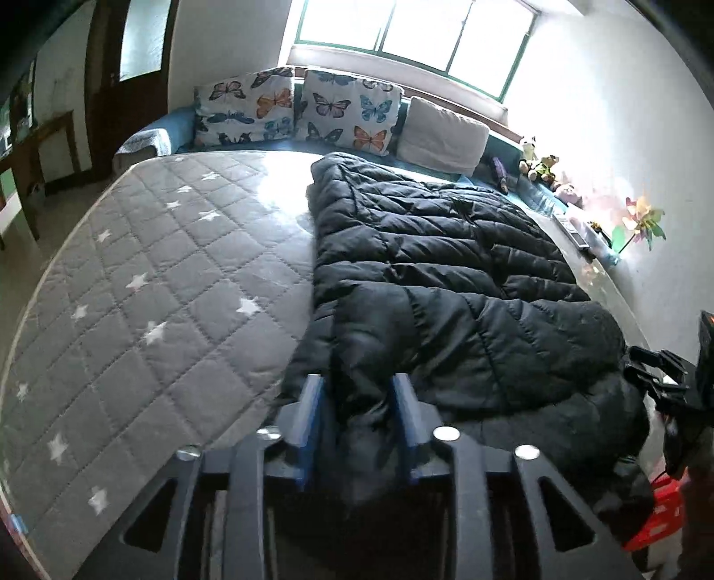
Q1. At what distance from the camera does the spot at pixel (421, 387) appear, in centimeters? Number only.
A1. 16.2

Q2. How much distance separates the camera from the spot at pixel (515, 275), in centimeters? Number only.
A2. 33.0

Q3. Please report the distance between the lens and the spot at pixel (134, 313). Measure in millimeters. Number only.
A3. 203

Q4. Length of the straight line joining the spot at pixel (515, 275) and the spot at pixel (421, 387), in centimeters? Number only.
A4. 26.1

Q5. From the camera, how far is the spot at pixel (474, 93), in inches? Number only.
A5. 80.0

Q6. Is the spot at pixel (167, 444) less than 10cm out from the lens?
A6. nope

